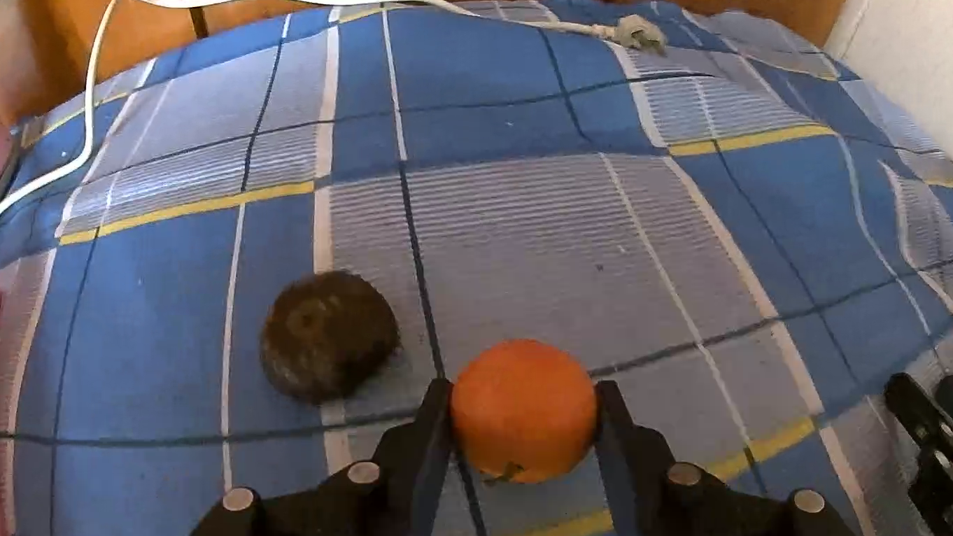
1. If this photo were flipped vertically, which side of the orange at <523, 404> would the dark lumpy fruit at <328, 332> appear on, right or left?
Left.
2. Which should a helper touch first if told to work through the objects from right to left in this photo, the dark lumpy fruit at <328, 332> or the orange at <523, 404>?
The orange.
